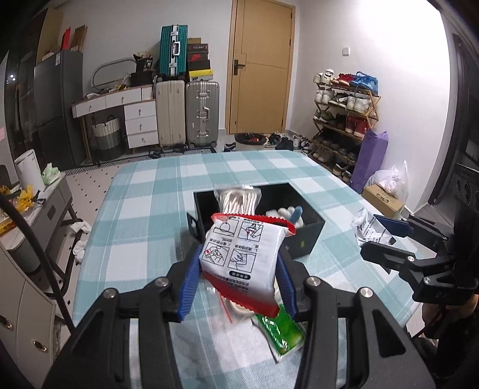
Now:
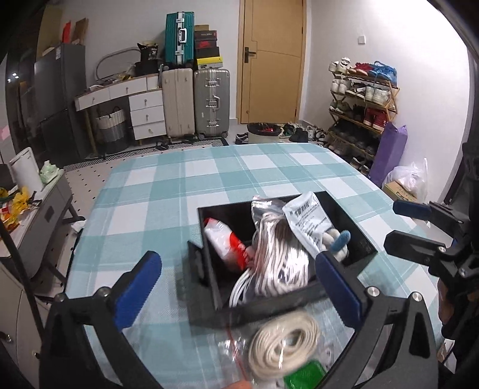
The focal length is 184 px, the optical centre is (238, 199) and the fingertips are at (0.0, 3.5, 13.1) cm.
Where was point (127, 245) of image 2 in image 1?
[136, 226]
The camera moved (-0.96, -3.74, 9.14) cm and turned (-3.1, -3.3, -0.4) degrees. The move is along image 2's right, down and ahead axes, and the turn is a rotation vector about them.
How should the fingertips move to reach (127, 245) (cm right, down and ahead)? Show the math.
In image 1: (136, 226)
Lens distortion: too large to triangulate
Estimated depth ≈ 23.6 cm
Right of the camera ≈ -16.9 cm
Down from the camera ≈ 7.1 cm
Offset = (right, down, depth) - fingertips = (-16.9, 7.1, 23.6) - (0.0, 3.5, 13.1) = (-16.9, 3.6, 10.5) cm
Between the fingers? no
